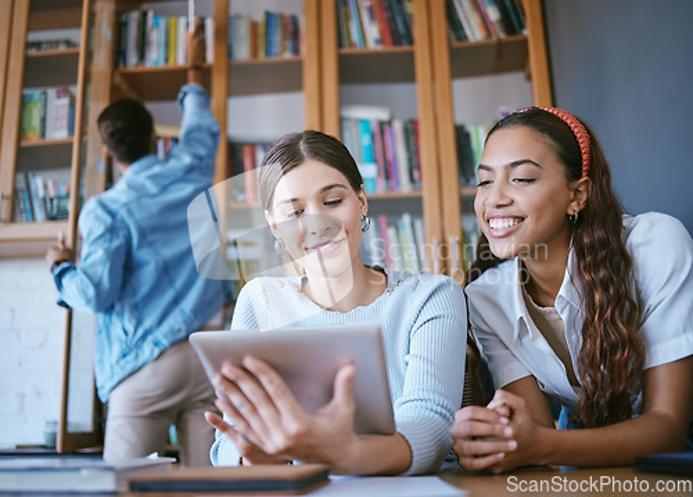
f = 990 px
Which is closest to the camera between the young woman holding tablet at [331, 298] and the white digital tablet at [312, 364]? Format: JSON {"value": "white digital tablet"}
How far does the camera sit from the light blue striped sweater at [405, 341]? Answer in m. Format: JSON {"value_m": 1.53}
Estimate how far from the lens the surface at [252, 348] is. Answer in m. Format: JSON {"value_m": 1.19}
